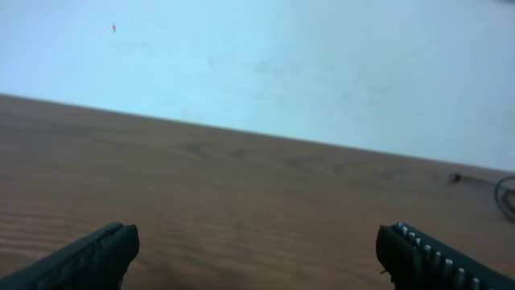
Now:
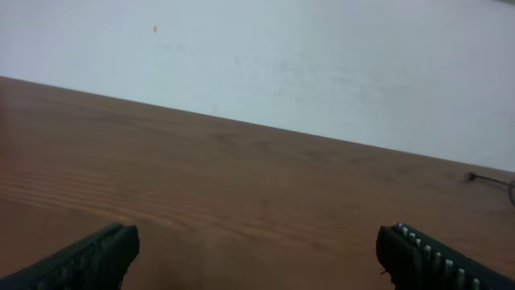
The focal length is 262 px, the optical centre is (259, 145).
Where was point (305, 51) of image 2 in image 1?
[282, 50]
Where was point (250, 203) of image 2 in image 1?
[222, 226]
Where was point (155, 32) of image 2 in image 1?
[113, 31]
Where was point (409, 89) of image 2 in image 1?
[392, 89]
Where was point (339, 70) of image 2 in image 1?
[319, 70]
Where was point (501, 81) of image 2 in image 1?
[485, 78]
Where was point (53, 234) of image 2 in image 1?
out of view
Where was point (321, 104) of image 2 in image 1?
[301, 106]
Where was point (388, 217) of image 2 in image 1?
[374, 231]
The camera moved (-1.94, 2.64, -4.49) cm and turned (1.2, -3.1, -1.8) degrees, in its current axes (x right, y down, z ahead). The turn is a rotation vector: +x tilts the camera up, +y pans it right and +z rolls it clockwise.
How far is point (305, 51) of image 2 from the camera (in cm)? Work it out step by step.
In image 1: (282, 50)
Lens distortion: small
Corrected for the turn = (282, 50) rotated by (-1.2, 3.1, 1.8) degrees = (299, 57)
Shift in x = 299 - 305 = -6 px, too small to triangulate
Depth by eye ≈ 55.6 cm
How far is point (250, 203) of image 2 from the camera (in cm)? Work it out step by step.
In image 1: (222, 226)
Lens distortion: small
Corrected for the turn = (222, 226) rotated by (-1.2, 3.1, 1.8) degrees = (234, 231)
Shift in y = 231 - 203 = 28 px
Pixels from centre = 231 - 145 = 86 px
Depth = (focal length · move down - pixels from centre · move ahead) / shift = (262 · 2.64 - 86 · (-4.49)) / 28 = (691.68 - (-386.14)) / 28 = 1077.82 / 28 = 38.5 cm
